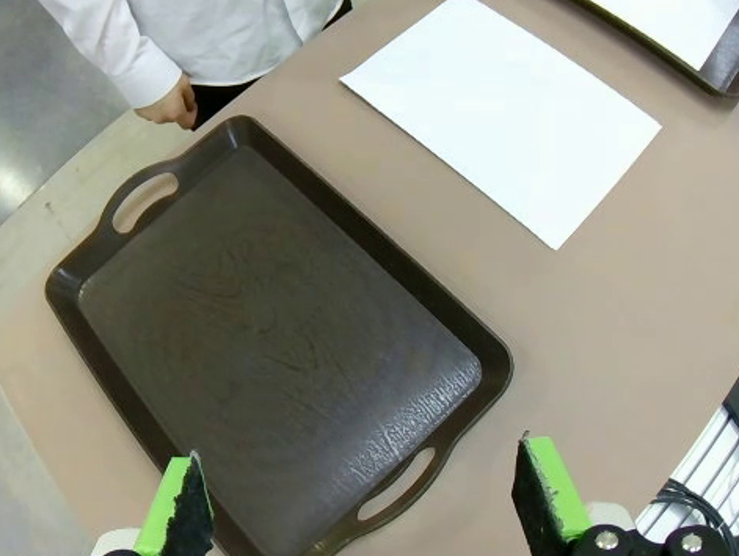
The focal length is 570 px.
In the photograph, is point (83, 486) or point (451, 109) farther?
point (451, 109)

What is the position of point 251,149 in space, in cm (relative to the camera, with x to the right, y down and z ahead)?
(-12.4, -13.7, 58.6)

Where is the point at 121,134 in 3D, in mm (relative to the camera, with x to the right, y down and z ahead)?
(-817, -481, 1721)

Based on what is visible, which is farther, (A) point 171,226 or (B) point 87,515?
(A) point 171,226

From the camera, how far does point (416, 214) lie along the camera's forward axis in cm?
54.9

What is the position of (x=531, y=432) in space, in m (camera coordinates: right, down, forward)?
(0.141, 0.133, 0.467)

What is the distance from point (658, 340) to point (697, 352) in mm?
45

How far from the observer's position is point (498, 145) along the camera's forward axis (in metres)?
0.57

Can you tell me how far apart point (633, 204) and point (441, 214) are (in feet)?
0.66

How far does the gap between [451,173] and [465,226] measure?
6.1 cm

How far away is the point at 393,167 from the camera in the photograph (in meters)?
0.57

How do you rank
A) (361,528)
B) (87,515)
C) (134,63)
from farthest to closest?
(134,63) → (87,515) → (361,528)

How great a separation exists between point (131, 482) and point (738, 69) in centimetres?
84.0

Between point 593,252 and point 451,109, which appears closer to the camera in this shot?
point 593,252

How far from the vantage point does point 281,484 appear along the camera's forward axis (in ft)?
1.52

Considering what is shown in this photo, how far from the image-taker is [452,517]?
446 millimetres

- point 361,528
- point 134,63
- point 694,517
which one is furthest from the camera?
point 134,63

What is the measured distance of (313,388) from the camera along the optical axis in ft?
1.61

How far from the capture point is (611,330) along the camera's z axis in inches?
19.42

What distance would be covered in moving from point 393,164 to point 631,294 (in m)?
0.27

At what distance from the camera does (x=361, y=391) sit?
48.7 centimetres

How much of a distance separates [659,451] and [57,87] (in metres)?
2.20

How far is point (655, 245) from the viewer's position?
520 mm
